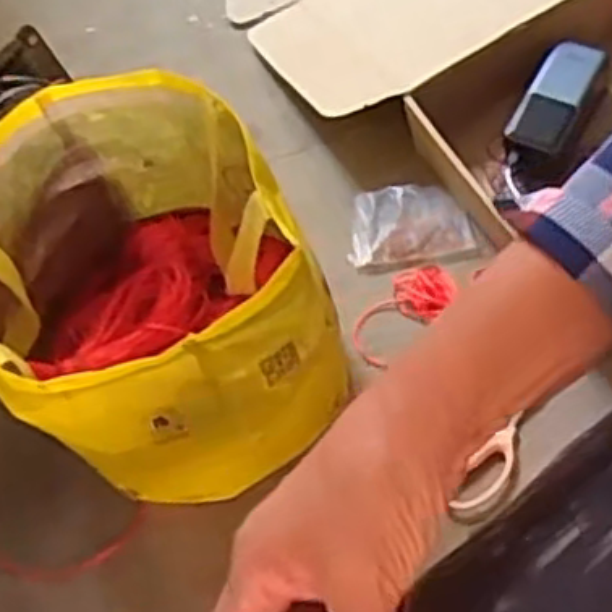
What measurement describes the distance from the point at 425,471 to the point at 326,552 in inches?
1.80

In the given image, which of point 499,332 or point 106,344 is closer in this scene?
point 499,332

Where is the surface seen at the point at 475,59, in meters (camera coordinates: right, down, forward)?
(0.154, -0.226, 0.887)

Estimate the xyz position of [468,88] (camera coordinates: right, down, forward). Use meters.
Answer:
(0.150, -0.201, 0.899)

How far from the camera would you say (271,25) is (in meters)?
1.05

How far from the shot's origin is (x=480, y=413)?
0.39m

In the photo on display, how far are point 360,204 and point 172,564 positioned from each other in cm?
34.8

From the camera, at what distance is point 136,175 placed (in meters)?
0.81

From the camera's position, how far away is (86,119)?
75.7 centimetres

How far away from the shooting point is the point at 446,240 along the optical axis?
87.6cm

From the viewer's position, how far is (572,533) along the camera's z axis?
379 millimetres

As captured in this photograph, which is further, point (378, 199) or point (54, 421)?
point (378, 199)

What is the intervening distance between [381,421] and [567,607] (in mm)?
96

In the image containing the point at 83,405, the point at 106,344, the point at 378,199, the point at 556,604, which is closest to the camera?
the point at 556,604

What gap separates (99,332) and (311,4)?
0.47m

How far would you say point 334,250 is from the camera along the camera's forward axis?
0.91 metres

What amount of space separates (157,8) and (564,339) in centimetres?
85.4

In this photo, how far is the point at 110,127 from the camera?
2.514 ft

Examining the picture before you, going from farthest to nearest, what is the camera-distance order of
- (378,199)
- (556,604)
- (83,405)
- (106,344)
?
(378,199), (106,344), (83,405), (556,604)

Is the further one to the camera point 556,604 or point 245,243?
point 245,243

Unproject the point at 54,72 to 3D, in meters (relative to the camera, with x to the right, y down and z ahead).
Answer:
(-0.205, -0.193, 0.827)

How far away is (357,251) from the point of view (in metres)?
0.90
